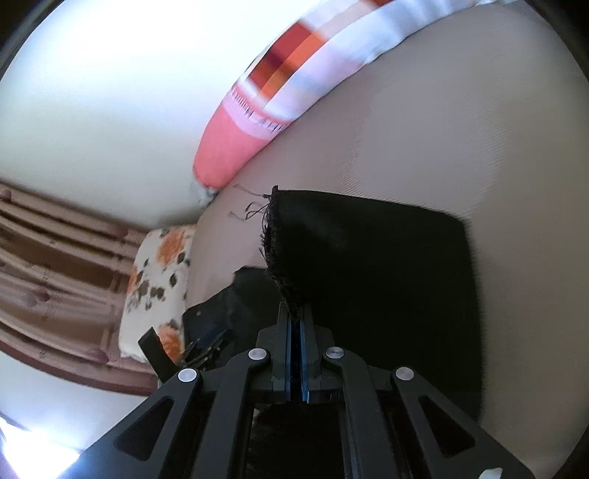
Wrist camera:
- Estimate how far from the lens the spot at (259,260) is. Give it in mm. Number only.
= 407
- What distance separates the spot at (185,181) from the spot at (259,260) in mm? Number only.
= 582
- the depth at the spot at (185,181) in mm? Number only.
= 776
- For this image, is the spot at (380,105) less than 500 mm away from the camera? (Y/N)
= Y
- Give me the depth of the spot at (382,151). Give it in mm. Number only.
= 247
